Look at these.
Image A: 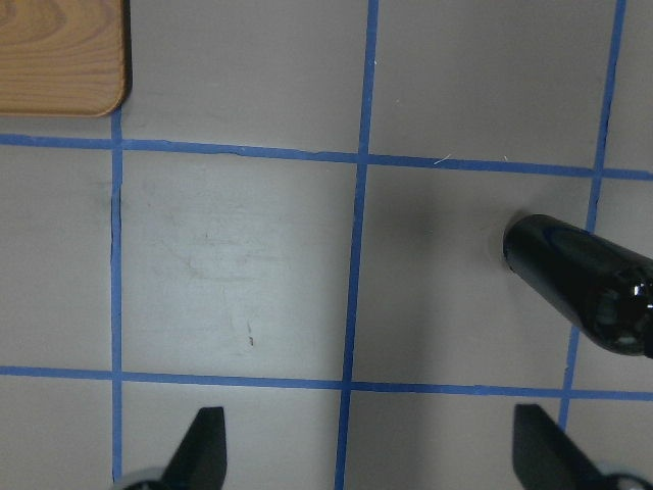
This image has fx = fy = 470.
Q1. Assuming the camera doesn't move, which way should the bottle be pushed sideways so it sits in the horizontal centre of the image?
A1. Left.

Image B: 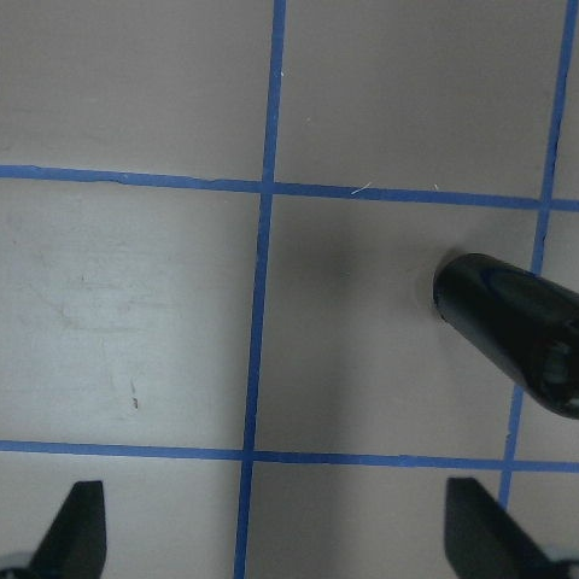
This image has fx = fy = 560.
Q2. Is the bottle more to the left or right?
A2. Right.

